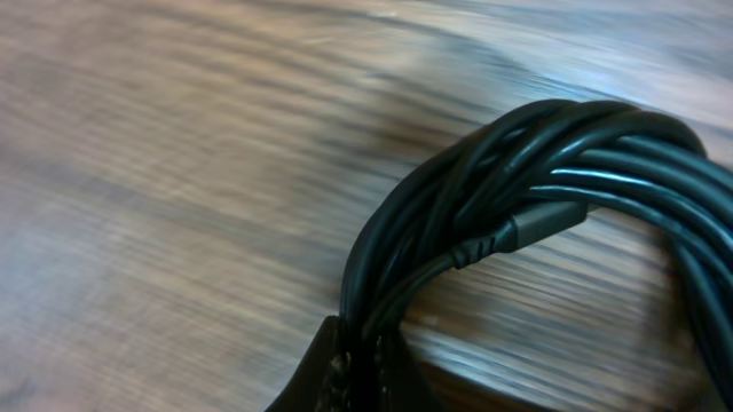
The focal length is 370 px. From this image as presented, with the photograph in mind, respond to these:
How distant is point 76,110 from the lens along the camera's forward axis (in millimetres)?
129

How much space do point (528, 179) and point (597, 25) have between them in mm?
45

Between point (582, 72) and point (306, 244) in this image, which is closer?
point (582, 72)

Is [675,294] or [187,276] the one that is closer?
[675,294]

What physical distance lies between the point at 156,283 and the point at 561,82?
0.14 m

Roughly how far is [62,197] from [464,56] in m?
0.15

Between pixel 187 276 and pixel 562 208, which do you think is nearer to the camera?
pixel 562 208

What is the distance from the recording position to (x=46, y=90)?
0.13m

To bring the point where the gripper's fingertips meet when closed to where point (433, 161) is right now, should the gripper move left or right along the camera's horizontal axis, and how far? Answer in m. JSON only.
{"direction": "right", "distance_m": 0.017}

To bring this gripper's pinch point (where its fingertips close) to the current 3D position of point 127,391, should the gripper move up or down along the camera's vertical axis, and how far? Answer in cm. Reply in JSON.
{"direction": "down", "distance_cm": 3.5}

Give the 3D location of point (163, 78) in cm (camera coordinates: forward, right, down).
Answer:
(12.1, -6.7, -4.2)

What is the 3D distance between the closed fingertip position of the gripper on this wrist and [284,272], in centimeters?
3.7

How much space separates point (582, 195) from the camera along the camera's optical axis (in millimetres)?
87

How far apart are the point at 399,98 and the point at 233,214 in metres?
0.06

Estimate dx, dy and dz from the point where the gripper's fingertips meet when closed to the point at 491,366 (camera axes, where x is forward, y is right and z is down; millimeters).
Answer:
(12, 37, 13)

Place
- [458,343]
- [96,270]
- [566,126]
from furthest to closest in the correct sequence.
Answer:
[96,270] → [458,343] → [566,126]

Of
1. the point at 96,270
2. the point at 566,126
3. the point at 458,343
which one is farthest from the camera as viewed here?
the point at 96,270

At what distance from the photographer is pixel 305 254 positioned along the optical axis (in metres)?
0.12

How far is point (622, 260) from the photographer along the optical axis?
0.319ft

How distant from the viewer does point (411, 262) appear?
9.3cm

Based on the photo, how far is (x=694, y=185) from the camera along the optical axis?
0.08 m

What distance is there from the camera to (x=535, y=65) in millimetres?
97

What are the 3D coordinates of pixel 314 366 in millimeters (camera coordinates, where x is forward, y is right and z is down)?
(67, -10, 29)

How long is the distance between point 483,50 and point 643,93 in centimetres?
4.1

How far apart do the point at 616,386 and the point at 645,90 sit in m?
0.08

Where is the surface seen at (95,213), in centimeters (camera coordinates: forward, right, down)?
(13.2, -9.7, 0.2)

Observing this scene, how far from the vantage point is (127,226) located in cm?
12.9
